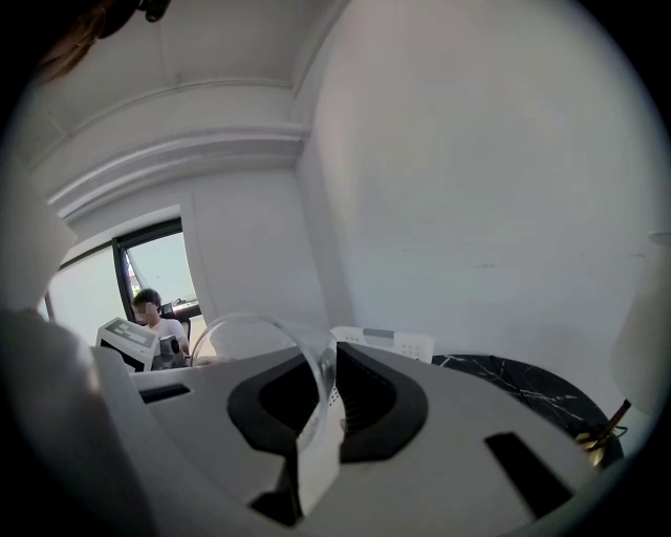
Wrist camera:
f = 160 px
Compare the depth of the spot at x=310, y=220 and the spot at x=425, y=351. Which is farther?
=> the spot at x=310, y=220
Which one is closer up, the spot at x=460, y=219 or the spot at x=381, y=310?
=> the spot at x=460, y=219
So how far away from us is the spot at x=397, y=126 in this picture?
=> approx. 42.3 centimetres
